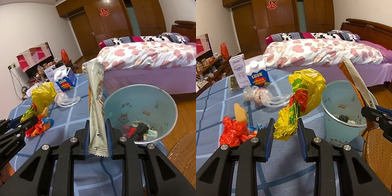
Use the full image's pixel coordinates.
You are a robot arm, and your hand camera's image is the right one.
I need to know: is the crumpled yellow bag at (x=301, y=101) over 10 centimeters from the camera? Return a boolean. true
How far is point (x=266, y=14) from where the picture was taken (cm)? 221.8 centimeters
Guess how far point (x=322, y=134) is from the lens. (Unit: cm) 20.6 centimeters
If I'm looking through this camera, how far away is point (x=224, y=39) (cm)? 208.1 centimeters
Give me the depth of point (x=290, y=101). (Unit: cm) 12.3 centimeters
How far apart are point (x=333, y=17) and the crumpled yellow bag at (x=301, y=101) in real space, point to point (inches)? 157.7 inches
